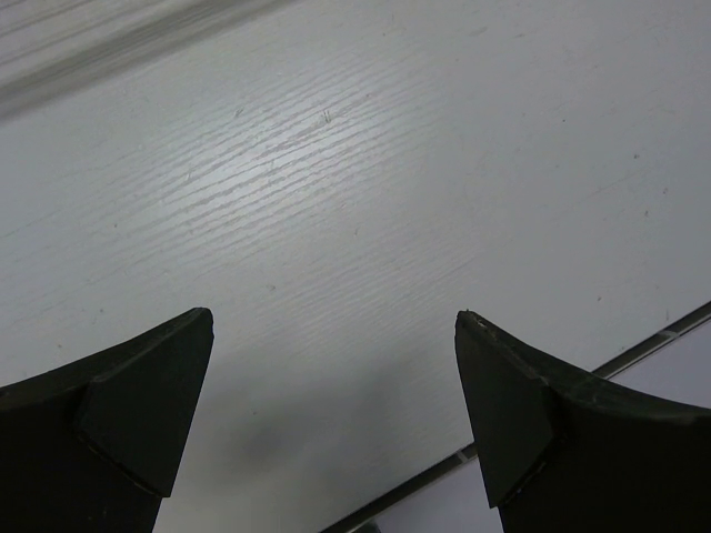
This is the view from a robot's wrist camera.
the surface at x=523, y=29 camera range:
25.3 cm
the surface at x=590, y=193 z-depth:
25.8 cm
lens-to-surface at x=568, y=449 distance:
7.2 cm
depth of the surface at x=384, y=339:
24.5 cm
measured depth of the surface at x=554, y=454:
7.7 cm
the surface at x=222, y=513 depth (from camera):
23.6 cm
